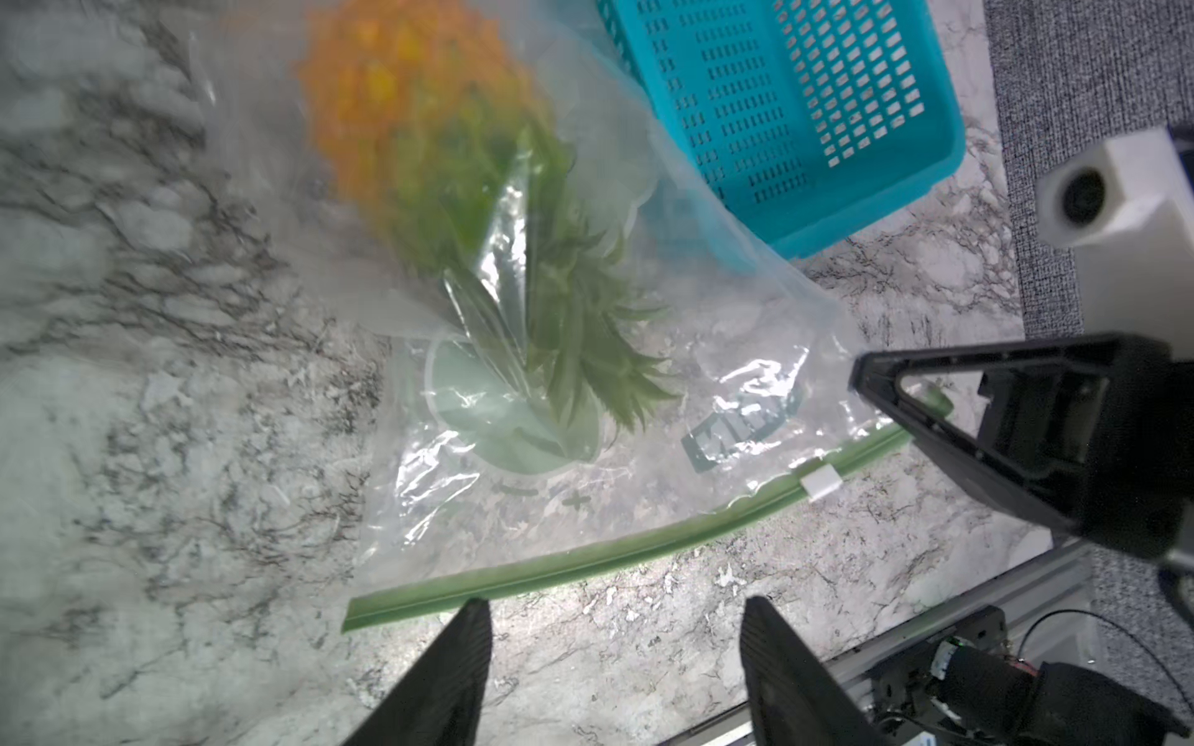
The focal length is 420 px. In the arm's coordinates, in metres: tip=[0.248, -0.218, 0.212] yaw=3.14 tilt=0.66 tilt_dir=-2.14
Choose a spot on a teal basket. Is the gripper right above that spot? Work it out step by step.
Teal basket: at (802, 94)
Where the gripper would land: (494, 483)
Offset right in the image ≈ 0.262 m
Offset up in the image ≈ 0.312 m
Image right, in the arm's axes = (cos(yaw), sin(yaw)) = (cos(3.14), sin(3.14)) = (-1.000, 0.002)
Image up, in the arm's axes = (-sin(yaw), cos(yaw)) = (-0.002, -1.000)
Move = offset right × image right + offset up × image up = 0.262 × (-1.000, 0.002) + 0.312 × (-0.002, -1.000) = (-0.263, -0.311) m
New position = tip + move = (0.248, -0.218) + (-0.263, -0.311) = (-0.015, -0.529) m
Length of the move = √((-0.263)² + (-0.311)²) = 0.407 m
Lined up (within 0.02 m)? 0.407 ≥ 0.02, so no
